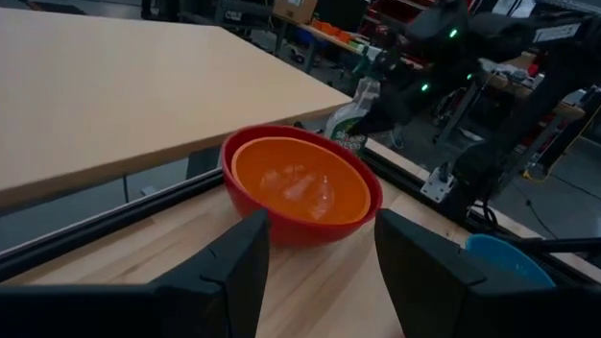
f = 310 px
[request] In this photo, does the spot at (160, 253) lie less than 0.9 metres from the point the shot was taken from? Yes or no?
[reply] Yes.
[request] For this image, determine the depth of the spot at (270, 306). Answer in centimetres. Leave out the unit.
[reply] 39.1
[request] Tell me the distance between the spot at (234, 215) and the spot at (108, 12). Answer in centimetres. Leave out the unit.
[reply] 381.0
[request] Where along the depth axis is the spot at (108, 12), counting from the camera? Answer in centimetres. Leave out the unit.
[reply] 328.6
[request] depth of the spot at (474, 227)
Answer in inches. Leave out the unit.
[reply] 26.7
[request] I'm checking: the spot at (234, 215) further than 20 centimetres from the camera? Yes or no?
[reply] Yes.
